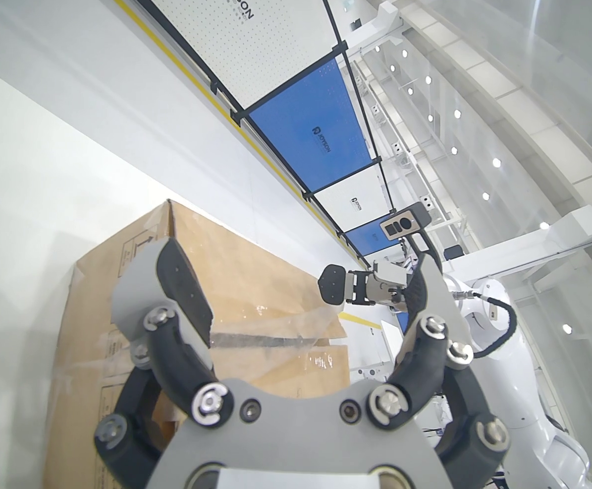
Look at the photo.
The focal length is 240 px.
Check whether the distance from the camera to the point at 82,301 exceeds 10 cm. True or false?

True.

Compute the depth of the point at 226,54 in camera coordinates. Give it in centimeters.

179.9 cm.

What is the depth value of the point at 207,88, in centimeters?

195.7 cm.

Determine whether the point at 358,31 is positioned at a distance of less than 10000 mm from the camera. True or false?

True.

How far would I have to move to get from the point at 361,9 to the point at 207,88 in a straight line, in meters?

5.604 m.

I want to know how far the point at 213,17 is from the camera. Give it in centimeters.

158.2 cm.

